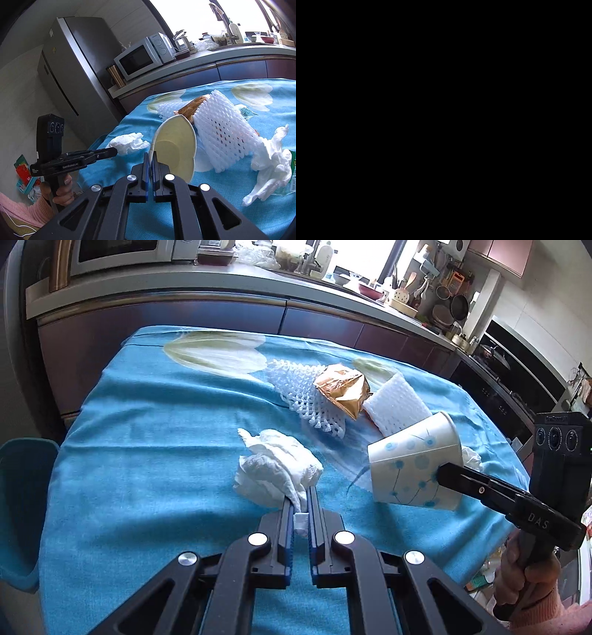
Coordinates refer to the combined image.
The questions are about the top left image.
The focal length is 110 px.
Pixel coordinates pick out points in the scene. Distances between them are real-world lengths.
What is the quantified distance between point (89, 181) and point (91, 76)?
72.4 cm

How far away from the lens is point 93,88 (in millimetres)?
712

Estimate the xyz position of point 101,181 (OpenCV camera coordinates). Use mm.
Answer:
(-110, 124, 229)

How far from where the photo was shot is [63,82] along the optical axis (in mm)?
763

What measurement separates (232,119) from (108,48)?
1.148m

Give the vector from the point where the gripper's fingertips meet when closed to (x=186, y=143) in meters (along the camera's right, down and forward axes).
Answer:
(0.048, -0.016, 0.012)

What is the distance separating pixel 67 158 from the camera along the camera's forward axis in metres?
0.147

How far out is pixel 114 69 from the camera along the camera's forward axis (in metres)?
0.724

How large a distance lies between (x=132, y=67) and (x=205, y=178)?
910mm

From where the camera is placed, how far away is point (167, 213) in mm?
116

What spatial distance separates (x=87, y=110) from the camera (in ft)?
2.941

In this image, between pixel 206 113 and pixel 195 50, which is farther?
pixel 195 50

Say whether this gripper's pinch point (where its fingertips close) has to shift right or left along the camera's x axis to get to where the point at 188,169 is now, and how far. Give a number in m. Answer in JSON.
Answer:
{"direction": "right", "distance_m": 0.051}

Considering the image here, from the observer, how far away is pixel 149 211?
128 millimetres

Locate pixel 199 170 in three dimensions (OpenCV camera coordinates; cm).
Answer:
(7.6, 6.3, 14.8)

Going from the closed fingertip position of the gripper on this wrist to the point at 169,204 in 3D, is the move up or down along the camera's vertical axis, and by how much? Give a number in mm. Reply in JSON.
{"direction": "down", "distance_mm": 68}

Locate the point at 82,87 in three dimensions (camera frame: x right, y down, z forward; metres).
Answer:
(-0.512, -0.316, 0.737)

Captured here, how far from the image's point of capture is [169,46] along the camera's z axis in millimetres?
675

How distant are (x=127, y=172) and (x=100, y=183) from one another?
8.0 centimetres

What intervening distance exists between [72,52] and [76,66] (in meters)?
0.129

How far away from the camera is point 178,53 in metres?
0.653

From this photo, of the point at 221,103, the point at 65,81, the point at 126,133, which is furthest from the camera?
the point at 65,81

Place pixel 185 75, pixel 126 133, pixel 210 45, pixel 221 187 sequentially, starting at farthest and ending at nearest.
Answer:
pixel 210 45, pixel 185 75, pixel 126 133, pixel 221 187

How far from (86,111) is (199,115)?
97.7cm

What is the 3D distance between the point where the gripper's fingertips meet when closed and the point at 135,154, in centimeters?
11.8

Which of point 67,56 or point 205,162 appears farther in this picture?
point 67,56

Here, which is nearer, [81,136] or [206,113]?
[206,113]
